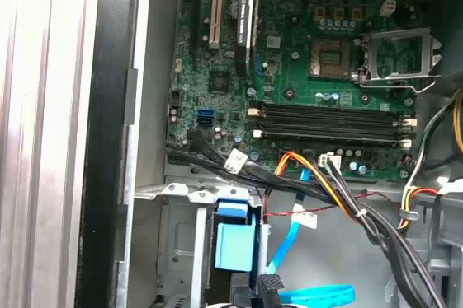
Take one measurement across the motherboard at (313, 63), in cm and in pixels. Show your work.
Physical span ~ 24.9 cm
Edges: (175, 51), (433, 74)
Span in pixels = sqrt((433 - 175)**2 + (74 - 51)**2) = 259 px
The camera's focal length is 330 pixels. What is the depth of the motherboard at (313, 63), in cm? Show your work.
Distance = focal length * physical span / span in pixels = 330 * 24.9 / 259 = 31.7 cm
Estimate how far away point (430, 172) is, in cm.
33.1
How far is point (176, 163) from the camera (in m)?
0.330
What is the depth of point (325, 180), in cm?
28.3
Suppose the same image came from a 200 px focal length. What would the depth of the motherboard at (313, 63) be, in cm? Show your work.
Distance = focal length * physical span / span in pixels = 200 * 24.9 / 259 = 19.2 cm
